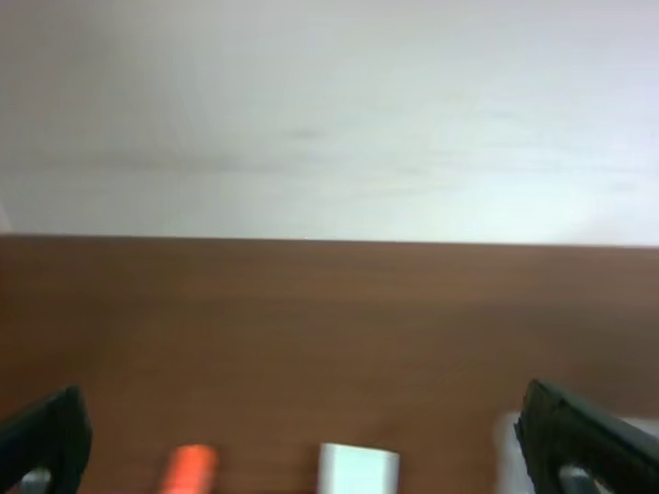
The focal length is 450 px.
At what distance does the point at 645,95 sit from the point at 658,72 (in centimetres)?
2.8

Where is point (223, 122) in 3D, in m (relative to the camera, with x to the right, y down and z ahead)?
(-0.147, -0.171, 0.609)

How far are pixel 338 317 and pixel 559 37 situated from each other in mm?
428

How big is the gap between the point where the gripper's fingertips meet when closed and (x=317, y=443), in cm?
33.1

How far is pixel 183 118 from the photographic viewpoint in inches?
23.89

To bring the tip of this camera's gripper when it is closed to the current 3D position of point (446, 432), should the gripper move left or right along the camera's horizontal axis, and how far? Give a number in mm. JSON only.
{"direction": "right", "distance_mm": 111}

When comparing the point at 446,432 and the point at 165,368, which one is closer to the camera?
the point at 446,432

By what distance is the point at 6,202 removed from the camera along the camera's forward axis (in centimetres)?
67.9

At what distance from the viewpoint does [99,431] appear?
15.74 inches

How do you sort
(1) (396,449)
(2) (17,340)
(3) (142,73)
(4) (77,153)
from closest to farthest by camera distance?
(1) (396,449) → (2) (17,340) → (3) (142,73) → (4) (77,153)

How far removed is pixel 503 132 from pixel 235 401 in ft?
1.559

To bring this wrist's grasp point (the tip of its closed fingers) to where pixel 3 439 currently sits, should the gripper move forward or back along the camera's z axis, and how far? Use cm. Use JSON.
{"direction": "back", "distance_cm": 2.8}

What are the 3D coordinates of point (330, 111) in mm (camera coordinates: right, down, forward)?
(1, -181, 597)

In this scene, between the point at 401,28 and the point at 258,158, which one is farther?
the point at 258,158

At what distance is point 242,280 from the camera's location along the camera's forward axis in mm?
604

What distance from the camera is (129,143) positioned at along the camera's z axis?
626 millimetres

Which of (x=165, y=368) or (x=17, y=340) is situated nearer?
(x=165, y=368)

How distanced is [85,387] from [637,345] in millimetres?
594

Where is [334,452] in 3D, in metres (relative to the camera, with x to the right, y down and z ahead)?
(0.004, 0.165, 0.358)

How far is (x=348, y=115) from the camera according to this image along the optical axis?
1.965 ft

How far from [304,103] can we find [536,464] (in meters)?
0.560

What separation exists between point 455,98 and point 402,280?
24.7 cm

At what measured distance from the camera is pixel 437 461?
0.381 metres

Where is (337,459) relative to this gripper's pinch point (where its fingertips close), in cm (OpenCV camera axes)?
(1.1, 13.4, 25.6)

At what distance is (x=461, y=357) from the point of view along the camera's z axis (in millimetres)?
487

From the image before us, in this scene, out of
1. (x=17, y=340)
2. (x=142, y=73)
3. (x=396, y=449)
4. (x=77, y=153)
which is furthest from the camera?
(x=77, y=153)

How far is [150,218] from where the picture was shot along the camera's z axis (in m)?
0.688
